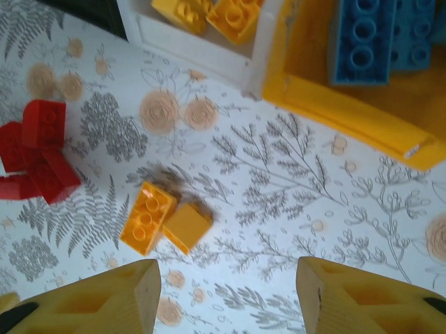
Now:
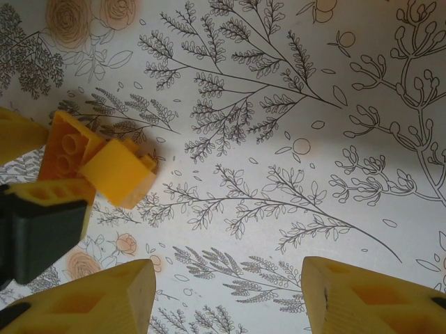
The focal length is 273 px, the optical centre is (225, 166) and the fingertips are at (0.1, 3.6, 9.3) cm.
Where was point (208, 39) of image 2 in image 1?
[262, 149]
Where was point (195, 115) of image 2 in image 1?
[246, 195]
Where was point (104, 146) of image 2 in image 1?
[178, 207]
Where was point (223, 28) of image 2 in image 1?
[273, 145]
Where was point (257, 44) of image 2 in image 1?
[295, 158]
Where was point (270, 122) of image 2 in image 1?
[298, 207]
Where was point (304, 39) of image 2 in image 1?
[325, 161]
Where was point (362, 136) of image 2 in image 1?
[355, 224]
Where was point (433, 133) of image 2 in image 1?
[397, 228]
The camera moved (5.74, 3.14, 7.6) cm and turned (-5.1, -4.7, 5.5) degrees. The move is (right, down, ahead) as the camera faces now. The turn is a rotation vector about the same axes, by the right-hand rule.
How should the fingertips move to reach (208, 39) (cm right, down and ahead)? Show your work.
Match in image 1: (262, 149)
Lens distortion: small
Corrected for the turn = (262, 149) rotated by (5.1, 4.7, -5.5) degrees = (283, 119)
Shift in y = 119 − 39 = 80 px
Pixels from centre = 119 − 166 = -47 px
Depth = (focal length × move down − pixels from centre × move ahead) ÷ shift = (273 × 3.14 − (-47) × 7.6) ÷ 80 = (857.22 − (-357.2)) ÷ 80 = 1214.42 ÷ 80 = 15.2 cm
Right of the camera = (x − centre x) × depth ÷ focal length = (208 − 225) × 15.2 ÷ 273 = -0.9 cm
Down from the camera = (y − centre y) × depth ÷ focal length = (39 − 166) × 15.2 ÷ 273 = -7.1 cm
Offset = (right, down, depth) − fingertips = (-0.9, -7.1, 15.2) − (0.1, 3.6, 9.3) = (-1.0, -10.7, 5.9) cm
Between the fingers? no
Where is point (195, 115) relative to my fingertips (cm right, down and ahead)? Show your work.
Match in image 1: (246, 195)
Lens distortion: small
Corrected for the turn = (246, 195) rotated by (5.1, 4.7, -5.5) degrees = (270, 168)
Shift in x = 270 − 195 = 75 px
Pixels from centre = 270 − 225 = 45 px
Depth = (focal length × move right − pixels from centre × move ahead) ÷ shift = (273 × 5.74 − 45 × 7.6) ÷ 75 = (1567.02 − 342) ÷ 75 = 1225.02 ÷ 75 = 16.3 cm
Right of the camera = (x − centre x) × depth ÷ focal length = (195 − 225) × 16.3 ÷ 273 = -1.8 cm
Down from the camera = (y − centre y) × depth ÷ focal length = (115 − 166) × 16.3 ÷ 273 = -3.0 cm
Offset = (right, down, depth) − fingertips = (-1.8, -3.0, 16.3) − (0.1, 3.6, 9.3) = (-1.9, -6.6, 7.0) cm
Between the fingers? no
